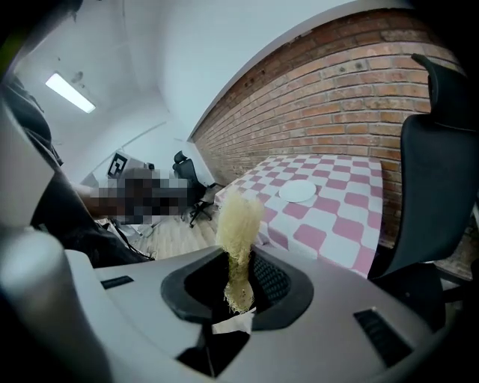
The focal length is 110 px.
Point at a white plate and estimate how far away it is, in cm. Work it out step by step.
Location: (298, 191)
Edges: (278, 191), (315, 191)
Size in pixels = 315 - 278 = 37 px
Actual size ≈ 15.5 cm
Distance = focal length × actual size / size in pixels = 110 × 15.5 / 37 = 46.1 cm
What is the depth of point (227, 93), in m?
0.88
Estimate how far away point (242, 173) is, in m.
1.61
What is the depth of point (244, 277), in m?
0.10
